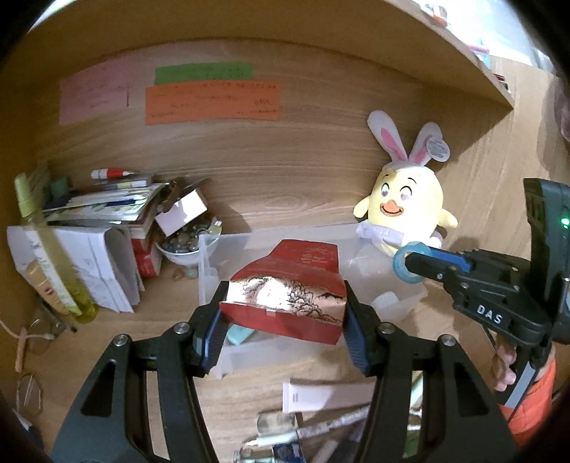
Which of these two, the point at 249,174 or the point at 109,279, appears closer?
the point at 109,279

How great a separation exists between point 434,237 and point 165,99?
0.49 meters

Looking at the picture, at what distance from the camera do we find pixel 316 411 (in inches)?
6.64

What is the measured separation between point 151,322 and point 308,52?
0.46m

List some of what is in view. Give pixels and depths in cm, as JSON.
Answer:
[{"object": "red paper envelope", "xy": [285, 302], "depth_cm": 8.5}, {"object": "white tube", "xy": [314, 395], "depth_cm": 17.3}, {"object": "bench", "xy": [169, 306], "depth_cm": 26.0}]

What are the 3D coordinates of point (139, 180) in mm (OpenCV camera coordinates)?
(-212, -73, 262)

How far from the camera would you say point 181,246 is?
0.28 meters

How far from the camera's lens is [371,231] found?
0.35 metres

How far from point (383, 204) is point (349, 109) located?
182mm

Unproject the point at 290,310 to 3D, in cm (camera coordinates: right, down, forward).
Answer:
(0.2, 3.2, 8.4)

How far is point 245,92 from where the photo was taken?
0.28 metres

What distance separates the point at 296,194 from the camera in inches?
15.97

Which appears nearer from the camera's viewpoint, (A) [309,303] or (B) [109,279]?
(A) [309,303]

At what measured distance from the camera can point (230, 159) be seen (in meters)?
0.33

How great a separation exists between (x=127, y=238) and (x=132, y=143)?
15.5cm

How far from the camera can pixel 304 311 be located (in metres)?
0.09

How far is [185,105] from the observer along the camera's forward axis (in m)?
0.26
